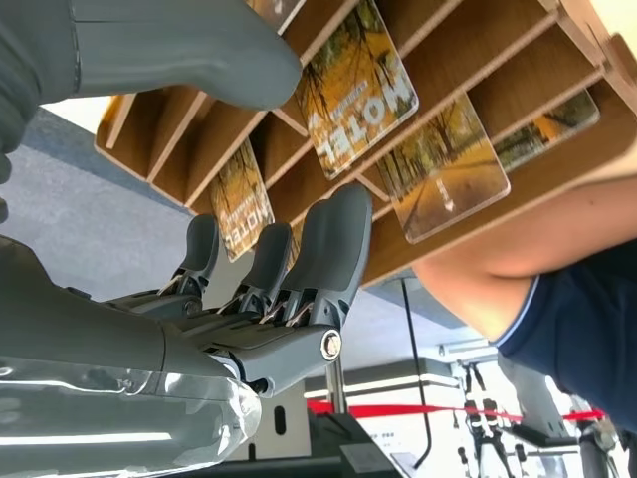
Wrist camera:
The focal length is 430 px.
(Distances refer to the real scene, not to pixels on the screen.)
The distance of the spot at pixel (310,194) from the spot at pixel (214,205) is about 3 in.
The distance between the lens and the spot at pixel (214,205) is 10 in.
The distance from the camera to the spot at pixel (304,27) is 7 in.
